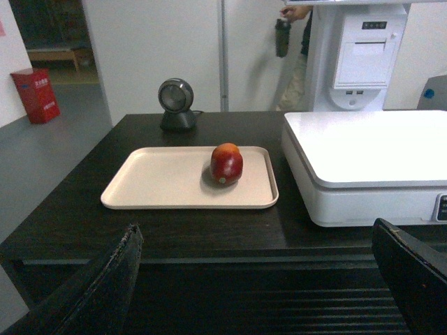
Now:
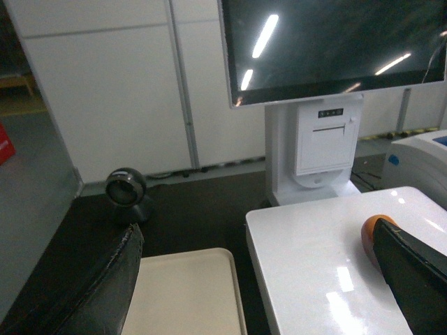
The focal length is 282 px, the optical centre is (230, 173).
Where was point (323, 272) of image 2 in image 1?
[353, 144]
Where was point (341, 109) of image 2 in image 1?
[384, 23]
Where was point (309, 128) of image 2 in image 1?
[351, 39]
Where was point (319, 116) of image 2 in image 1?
[363, 28]
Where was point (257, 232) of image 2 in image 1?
[294, 122]
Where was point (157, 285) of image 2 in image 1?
[198, 164]
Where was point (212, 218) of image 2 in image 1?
[249, 132]
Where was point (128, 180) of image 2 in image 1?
[181, 87]
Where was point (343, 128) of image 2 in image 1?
[384, 43]
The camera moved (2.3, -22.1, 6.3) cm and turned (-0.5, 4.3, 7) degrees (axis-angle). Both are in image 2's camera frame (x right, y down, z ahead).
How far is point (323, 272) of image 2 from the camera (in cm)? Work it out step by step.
In image 1: (353, 144)
Lens distortion: small
Without the rotation = (353, 144) rotated by (0.5, -4.3, -7) degrees = (324, 129)
Parallax in y = 129 - 272 = -143 px
Pixels from centre = 129 - 173 = -44 px
Depth = (focal length * move down - pixels from centre * move ahead) / parallax = (282 * (-22.1) - (-44) * 6.3) / (-143) = (-6232.2 - (-277.2)) / (-143) = -5955 / (-143) = 41.6 cm
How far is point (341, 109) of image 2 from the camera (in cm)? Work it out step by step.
In image 1: (384, 23)
Lens distortion: small
Without the rotation = (384, 23) rotated by (0.5, -4.3, -7) degrees = (340, 9)
Parallax in y = 9 - 109 = -100 px
Pixels from centre = 9 - 173 = -164 px
Depth = (focal length * move down - pixels from centre * move ahead) / parallax = (282 * (-22.1) - (-164) * 6.3) / (-100) = (-6232.2 - (-1033.2)) / (-100) = -5199 / (-100) = 52.0 cm
